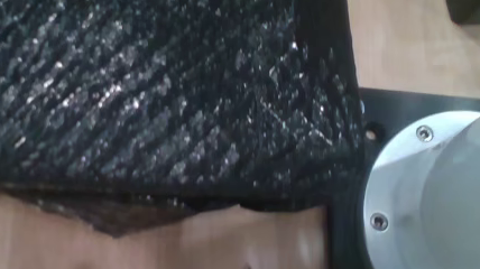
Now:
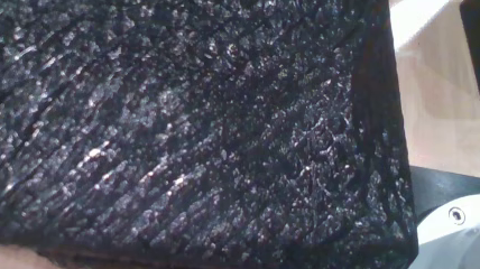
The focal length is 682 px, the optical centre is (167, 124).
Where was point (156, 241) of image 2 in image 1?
[107, 169]
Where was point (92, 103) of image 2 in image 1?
[38, 43]
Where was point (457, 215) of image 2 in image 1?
[424, 133]
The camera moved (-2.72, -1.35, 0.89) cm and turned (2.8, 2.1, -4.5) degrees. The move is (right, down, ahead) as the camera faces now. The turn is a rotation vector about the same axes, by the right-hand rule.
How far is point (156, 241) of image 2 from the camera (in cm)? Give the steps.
In image 1: (107, 169)
Lens distortion: small
Without the rotation = (107, 169) rotated by (-2.8, -2.1, 4.5) degrees = (77, 197)
Shift in x = 77 − 156 = -79 px
Pixels from centre = 77 − 167 = -90 px
Depth = (focal length × move right − pixels from centre × move ahead) / shift = (682 × (-2.72) − (-90) × 0.89) / (-79) = (-1855.04 − (-80.1)) / (-79) = -1774.94 / (-79) = 22.5 cm
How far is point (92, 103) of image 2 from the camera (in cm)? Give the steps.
In image 1: (38, 43)
Lens distortion: small
Without the rotation = (38, 43) rotated by (-2.8, -2.1, 4.5) degrees = (18, 65)
Shift in x = 18 − 92 = -74 px
Pixels from centre = 18 − 167 = -149 px
Depth = (focal length × move right − pixels from centre × move ahead) / shift = (682 × (-2.72) − (-149) × 0.89) / (-74) = (-1855.04 − (-132.61)) / (-74) = -1722.43 / (-74) = 23.3 cm
